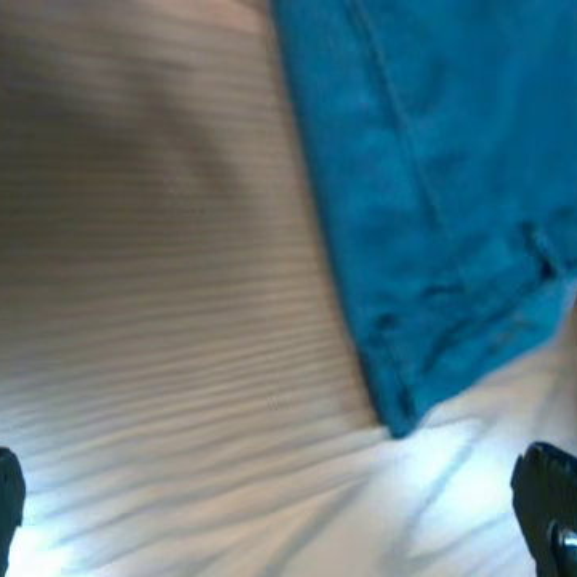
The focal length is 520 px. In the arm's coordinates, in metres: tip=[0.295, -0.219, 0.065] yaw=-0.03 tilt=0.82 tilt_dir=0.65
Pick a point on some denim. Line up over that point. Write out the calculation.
Denim: pixel (539, 133)
Where the gripper would land: (100, 406)
Error right in the picture ≈ 0.229 m
Error up in the picture ≈ 0.125 m
Picture right, in the arm's axes = (cos(yaw), sin(yaw)) = (cos(-0.03), sin(-0.03)) = (1.000, -0.030)
Picture up, in the arm's axes = (-sin(yaw), cos(yaw)) = (0.030, 1.000)
Move = error right * picture right + error up * picture up = 0.229 * (1.000, -0.030) + 0.125 * (0.030, 1.000) = (0.233, 0.118) m
Goal = tip + move = (0.295, -0.219) + (0.233, 0.118) = (0.528, -0.101) m
Length of the move = sqrt(0.233^2 + 0.118^2) = 0.261 m
Lined up before moving (within 0.02 m)? 0.261 >= 0.02, so no
